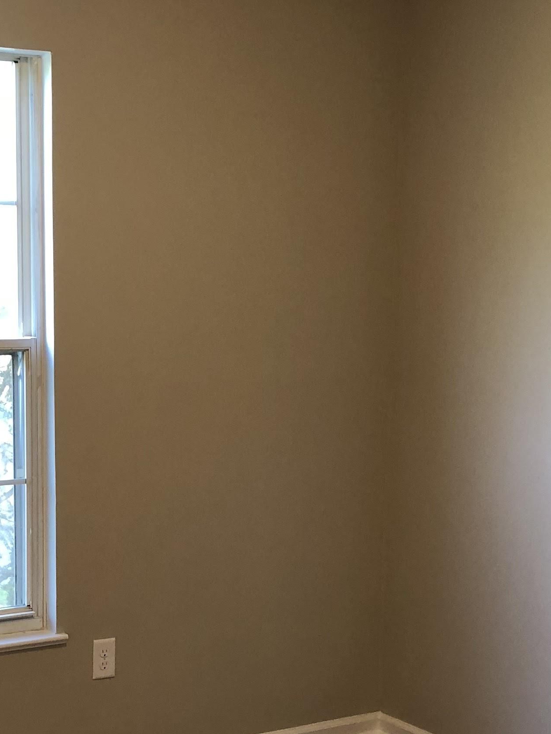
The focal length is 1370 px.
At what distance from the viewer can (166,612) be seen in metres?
4.04

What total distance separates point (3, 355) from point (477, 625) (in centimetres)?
165

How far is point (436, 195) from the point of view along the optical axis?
4339mm

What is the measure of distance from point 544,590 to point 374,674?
0.81 metres

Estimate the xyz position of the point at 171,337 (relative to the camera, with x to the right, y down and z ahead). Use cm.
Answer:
(-30, -8, 399)

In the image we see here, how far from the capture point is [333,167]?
4311 millimetres

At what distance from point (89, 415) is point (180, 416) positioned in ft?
0.99

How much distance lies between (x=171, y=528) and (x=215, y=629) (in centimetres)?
37

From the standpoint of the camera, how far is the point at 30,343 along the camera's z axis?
3790mm

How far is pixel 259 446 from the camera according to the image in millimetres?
4198

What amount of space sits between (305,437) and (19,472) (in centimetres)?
95

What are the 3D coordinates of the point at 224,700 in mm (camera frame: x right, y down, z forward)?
(-155, 1041, 4188)

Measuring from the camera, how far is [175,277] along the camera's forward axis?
3985mm

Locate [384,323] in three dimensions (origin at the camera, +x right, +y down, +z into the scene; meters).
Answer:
(0.34, -0.13, 4.47)

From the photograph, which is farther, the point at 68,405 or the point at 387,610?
the point at 387,610

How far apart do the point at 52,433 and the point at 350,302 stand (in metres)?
1.10

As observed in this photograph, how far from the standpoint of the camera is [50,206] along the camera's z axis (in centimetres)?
375

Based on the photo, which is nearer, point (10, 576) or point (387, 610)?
point (10, 576)

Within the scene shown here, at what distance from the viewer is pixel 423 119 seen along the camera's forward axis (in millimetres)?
4391

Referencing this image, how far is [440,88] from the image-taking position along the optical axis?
4.33 metres
